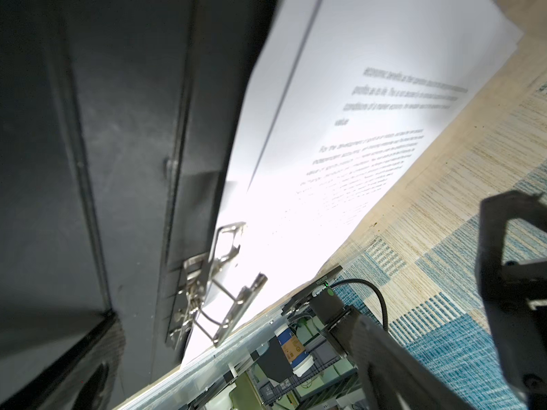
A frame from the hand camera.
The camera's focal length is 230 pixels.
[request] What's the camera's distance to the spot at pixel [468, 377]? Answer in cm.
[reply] 66.3cm
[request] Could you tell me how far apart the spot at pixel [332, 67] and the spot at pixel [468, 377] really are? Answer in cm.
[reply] 88.0cm
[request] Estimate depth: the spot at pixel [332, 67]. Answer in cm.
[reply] 6.6cm
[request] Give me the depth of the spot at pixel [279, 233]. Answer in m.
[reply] 0.134m
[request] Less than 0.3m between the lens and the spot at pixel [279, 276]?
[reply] Yes
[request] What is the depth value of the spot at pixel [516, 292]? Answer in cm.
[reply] 16.6cm
